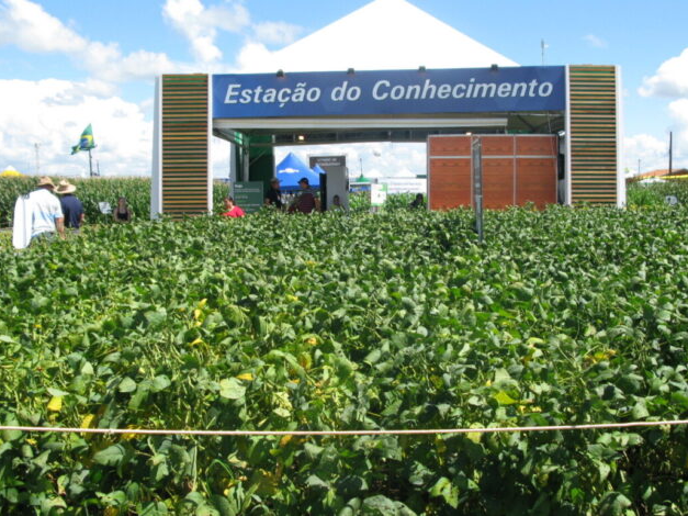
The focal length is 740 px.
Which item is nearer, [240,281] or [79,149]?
[240,281]

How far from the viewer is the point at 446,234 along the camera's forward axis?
7.50 metres

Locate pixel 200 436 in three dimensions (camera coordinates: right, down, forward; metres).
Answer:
(-0.47, 0.58, 2.42)

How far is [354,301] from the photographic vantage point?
3.58 metres

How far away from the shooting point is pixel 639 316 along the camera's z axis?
3.28 meters

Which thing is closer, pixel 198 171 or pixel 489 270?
pixel 489 270

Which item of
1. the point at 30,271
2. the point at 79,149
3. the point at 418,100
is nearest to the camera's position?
the point at 30,271

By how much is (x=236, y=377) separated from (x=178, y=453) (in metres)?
0.41

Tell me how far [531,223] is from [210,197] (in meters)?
9.83

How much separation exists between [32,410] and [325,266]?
9.00ft

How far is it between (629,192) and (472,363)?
19115mm

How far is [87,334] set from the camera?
3.21m

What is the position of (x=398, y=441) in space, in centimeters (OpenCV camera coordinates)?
(17, 59, 237)

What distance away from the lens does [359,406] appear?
237 centimetres

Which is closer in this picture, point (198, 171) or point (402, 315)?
point (402, 315)

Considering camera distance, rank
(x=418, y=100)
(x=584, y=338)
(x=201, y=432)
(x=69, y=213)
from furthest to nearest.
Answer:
(x=418, y=100) > (x=69, y=213) > (x=584, y=338) > (x=201, y=432)

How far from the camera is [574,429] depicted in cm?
235

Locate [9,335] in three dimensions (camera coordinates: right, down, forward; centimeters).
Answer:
(-154, 36, 341)

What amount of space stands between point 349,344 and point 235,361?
0.62 m

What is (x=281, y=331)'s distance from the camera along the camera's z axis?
3.16 meters

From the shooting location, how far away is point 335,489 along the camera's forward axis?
87.2 inches

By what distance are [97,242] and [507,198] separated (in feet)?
37.8

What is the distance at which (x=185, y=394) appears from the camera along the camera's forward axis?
2.50m
